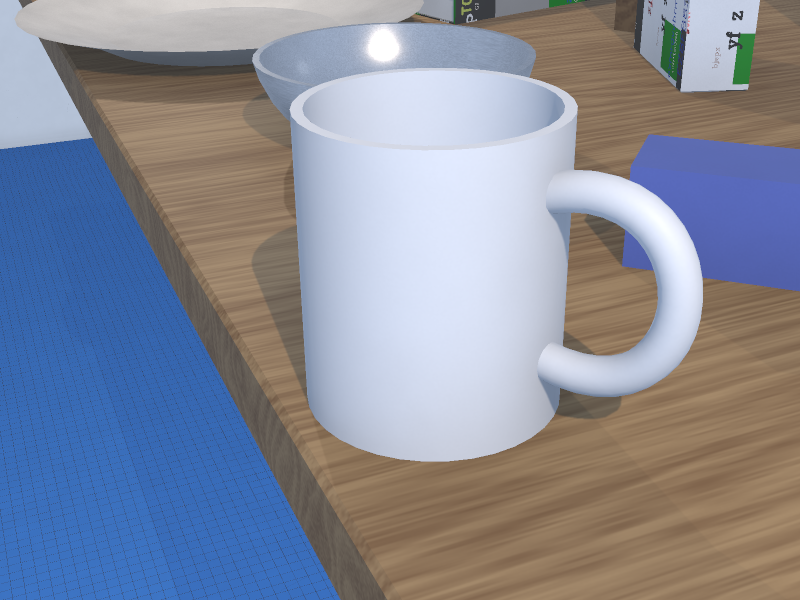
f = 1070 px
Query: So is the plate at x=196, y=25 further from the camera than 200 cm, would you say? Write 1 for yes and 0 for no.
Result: 0
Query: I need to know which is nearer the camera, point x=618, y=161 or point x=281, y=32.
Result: point x=618, y=161
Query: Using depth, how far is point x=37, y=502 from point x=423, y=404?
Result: approximately 164.0 cm
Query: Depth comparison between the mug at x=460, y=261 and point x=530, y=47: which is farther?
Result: point x=530, y=47
